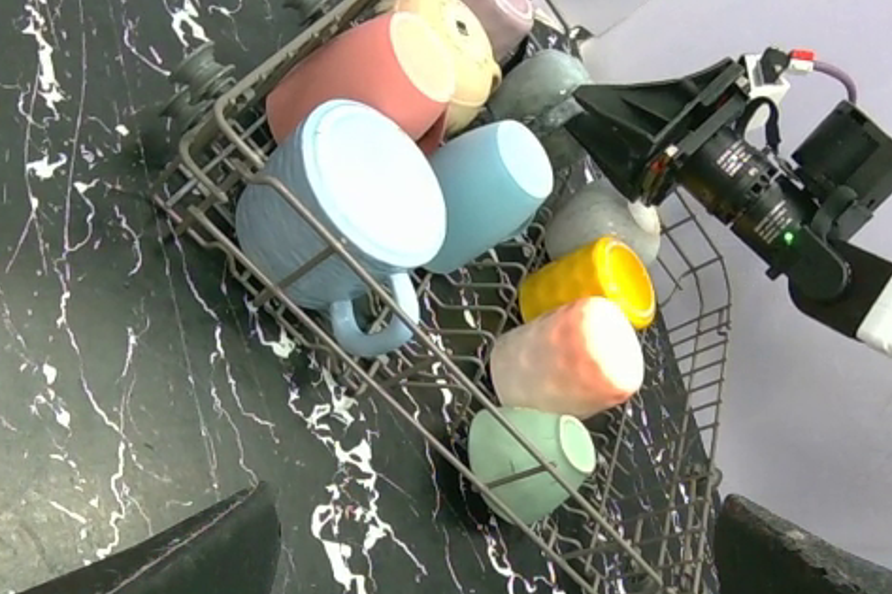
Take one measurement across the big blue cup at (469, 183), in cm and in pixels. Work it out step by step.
True size ≈ 7.6 cm
Edges: (446, 145), (504, 240)
Apparent size = √((504 - 446)² + (240 - 145)²) = 111 px
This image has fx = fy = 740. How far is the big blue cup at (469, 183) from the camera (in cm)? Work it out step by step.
Depth = focal length × true size / apparent size = 740 × 7.6 / 111 = 50.7 cm
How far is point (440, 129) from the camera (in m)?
0.516
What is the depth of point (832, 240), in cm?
50.1
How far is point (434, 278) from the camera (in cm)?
57.3
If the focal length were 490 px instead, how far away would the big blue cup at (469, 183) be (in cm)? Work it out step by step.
Depth = focal length × true size / apparent size = 490 × 7.6 / 111 = 33.5 cm
